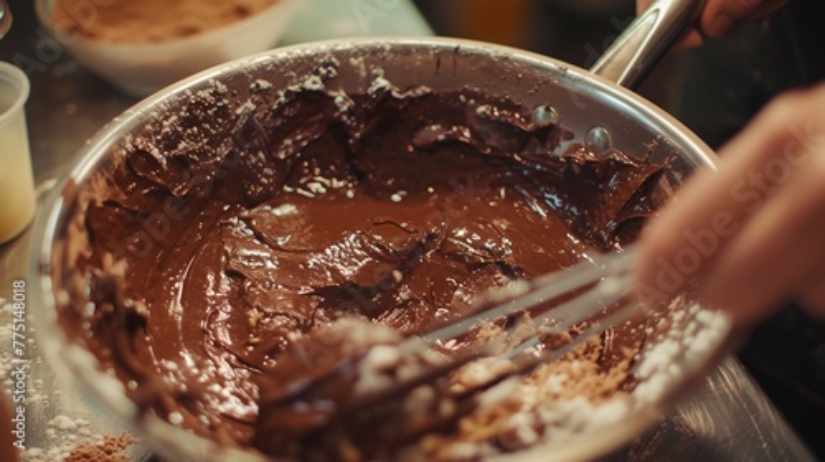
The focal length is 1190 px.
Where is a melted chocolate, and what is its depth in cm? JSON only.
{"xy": [324, 230], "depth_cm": 43.4}
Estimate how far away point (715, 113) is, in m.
0.553
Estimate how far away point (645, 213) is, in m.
0.419
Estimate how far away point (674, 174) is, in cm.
40.7
